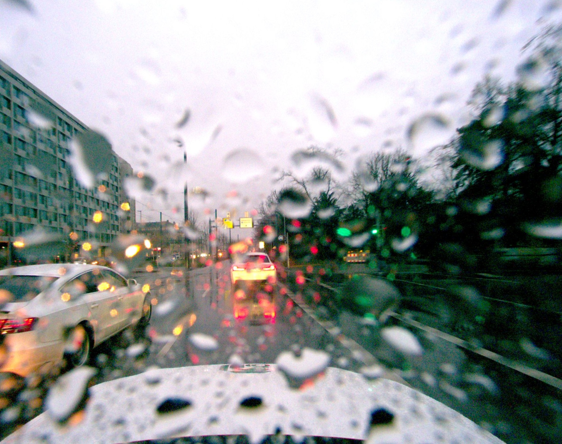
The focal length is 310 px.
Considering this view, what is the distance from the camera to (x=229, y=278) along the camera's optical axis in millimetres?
11400

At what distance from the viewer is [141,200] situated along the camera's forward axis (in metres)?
28.5

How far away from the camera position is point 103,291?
4.34 meters

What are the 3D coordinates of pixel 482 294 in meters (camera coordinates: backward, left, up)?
(-10.05, -5.97, -2.20)

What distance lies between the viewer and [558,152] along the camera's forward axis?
123 ft

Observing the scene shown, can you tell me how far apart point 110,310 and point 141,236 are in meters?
26.4

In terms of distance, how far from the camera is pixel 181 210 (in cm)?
2565

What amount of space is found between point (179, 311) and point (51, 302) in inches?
913

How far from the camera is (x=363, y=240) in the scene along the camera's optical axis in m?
35.9

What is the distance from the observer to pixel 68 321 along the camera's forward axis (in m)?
3.25

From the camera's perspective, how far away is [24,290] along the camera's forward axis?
2950mm

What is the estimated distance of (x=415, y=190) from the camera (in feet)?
176

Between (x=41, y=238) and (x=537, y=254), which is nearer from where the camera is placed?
(x=537, y=254)

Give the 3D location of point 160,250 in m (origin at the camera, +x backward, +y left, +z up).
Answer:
(-25.01, 10.31, -2.34)

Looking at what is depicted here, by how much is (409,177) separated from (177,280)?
45.9 meters

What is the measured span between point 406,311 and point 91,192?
8020 cm

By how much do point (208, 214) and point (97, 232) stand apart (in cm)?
4090

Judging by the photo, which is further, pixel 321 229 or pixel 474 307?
pixel 321 229

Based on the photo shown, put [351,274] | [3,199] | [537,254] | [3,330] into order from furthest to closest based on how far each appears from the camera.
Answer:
[3,199]
[351,274]
[537,254]
[3,330]

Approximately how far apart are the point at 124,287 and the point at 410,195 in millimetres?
54776

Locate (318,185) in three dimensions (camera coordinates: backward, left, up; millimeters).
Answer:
(-52857, -5748, 5890)

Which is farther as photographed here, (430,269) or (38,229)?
(38,229)

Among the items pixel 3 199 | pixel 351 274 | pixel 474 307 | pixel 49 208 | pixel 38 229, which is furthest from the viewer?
pixel 49 208
